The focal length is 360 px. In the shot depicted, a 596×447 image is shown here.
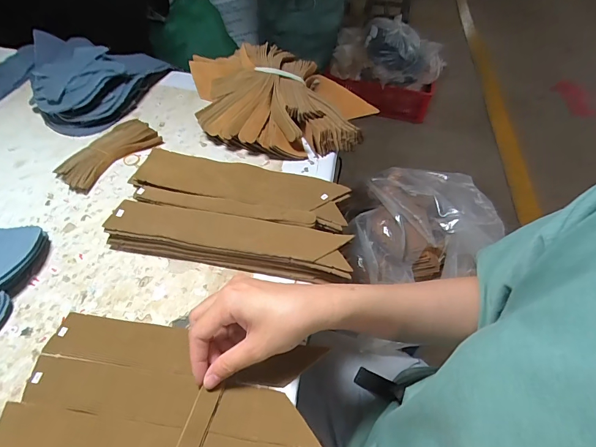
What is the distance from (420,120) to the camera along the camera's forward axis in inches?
75.73

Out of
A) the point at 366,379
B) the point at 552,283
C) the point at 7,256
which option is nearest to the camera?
the point at 552,283

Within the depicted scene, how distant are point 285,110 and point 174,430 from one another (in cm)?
36.1

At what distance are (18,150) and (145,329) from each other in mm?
329

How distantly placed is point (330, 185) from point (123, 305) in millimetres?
250

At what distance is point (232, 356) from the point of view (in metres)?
0.282

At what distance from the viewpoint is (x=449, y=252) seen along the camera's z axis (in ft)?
2.217

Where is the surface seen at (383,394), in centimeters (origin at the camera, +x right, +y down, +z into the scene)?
(10.8, 21.5, 44.9)

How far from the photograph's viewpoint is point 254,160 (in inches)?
18.97

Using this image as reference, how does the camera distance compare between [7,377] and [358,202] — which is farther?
[358,202]

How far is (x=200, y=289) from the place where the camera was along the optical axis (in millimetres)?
357

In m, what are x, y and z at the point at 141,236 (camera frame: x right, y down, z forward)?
(-0.157, 0.013, 0.356)

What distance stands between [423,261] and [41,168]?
630 millimetres

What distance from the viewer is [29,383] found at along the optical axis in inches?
11.54

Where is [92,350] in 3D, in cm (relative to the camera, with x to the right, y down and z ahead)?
(-18.1, 11.2, 31.3)

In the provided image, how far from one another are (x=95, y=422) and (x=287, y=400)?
15.1cm

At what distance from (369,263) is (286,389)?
1.140ft

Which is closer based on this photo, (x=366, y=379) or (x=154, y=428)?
(x=154, y=428)

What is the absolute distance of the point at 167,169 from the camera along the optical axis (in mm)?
413

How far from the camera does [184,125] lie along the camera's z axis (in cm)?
51.4

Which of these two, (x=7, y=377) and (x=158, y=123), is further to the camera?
(x=158, y=123)

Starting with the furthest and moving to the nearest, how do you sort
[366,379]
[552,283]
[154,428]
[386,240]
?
1. [386,240]
2. [366,379]
3. [154,428]
4. [552,283]

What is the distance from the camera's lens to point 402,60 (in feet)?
5.956
